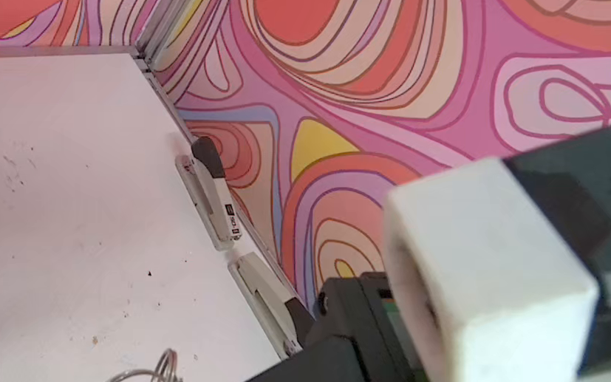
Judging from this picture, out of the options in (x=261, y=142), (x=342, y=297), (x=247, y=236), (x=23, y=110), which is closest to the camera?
(x=342, y=297)

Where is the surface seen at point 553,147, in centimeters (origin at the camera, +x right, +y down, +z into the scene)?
(4.1, -0.6, 10.2)

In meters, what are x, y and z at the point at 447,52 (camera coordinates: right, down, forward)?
(0.153, -0.149, 0.661)

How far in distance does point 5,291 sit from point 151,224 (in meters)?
0.219

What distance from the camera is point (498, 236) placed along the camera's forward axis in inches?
3.61

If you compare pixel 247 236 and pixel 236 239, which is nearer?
pixel 236 239

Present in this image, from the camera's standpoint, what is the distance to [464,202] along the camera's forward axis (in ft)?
0.319

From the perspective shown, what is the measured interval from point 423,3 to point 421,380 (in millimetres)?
579

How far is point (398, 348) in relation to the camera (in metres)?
0.159

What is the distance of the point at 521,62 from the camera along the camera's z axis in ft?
2.057

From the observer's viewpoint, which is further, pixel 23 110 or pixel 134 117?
pixel 134 117

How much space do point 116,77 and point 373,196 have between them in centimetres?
42.2

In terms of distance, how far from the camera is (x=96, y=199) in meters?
0.584

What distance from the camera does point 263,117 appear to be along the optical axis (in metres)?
0.799

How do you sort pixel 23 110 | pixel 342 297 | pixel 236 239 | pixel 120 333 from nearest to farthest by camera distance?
pixel 342 297 < pixel 120 333 < pixel 23 110 < pixel 236 239

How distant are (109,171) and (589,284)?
624mm

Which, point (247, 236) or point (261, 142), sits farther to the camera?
point (261, 142)

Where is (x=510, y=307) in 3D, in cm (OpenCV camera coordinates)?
(2.9, 1.7, 8.4)

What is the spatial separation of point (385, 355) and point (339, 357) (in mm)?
14

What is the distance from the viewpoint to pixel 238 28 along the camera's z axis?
2.606 ft

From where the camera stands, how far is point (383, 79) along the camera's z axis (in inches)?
27.60

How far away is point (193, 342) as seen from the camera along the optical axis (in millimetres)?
568

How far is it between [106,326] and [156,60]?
1.730ft
